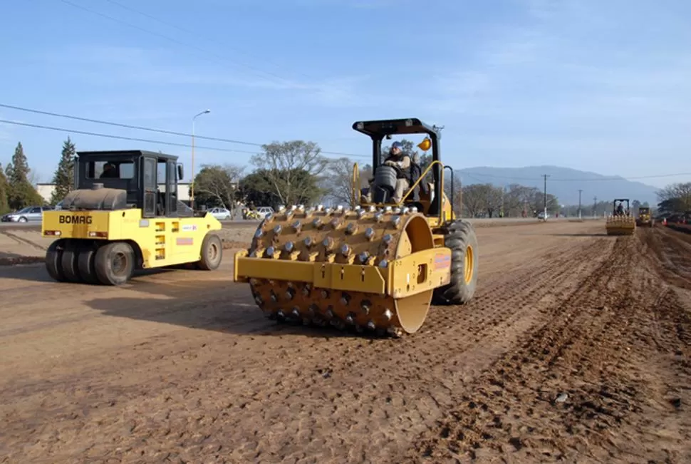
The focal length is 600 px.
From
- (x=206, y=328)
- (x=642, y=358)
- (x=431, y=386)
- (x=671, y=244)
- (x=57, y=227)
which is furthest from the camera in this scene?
(x=671, y=244)

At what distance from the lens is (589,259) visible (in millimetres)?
18453

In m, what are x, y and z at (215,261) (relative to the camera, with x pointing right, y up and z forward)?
(-3.22, -0.72, 14.79)

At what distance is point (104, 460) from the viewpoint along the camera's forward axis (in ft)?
11.9

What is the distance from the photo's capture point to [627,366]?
19.5 feet

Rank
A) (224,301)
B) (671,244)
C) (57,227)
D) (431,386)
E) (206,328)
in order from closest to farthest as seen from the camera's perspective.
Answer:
(431,386) → (206,328) → (224,301) → (57,227) → (671,244)

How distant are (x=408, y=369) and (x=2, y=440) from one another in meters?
3.35

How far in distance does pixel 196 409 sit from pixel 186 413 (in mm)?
101

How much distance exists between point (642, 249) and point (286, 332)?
20.8 m

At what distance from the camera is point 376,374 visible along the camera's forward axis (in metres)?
5.49

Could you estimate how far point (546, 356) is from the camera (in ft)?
20.6

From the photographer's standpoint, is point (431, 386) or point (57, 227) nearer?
point (431, 386)

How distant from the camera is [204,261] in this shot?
47.1 feet

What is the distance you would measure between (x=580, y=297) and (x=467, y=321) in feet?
10.7

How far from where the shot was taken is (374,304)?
6.41 meters

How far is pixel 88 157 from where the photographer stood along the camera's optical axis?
1319cm

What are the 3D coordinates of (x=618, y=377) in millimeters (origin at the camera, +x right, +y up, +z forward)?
(2538, -1350, 5555)

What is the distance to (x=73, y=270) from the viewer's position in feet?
38.9

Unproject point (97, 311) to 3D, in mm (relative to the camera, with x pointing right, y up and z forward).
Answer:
(-3643, -1160, 8773)

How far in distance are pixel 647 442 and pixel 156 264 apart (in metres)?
10.4

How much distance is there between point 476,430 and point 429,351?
2.23 m

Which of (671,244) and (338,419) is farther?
(671,244)

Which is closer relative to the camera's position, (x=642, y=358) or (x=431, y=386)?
(x=431, y=386)
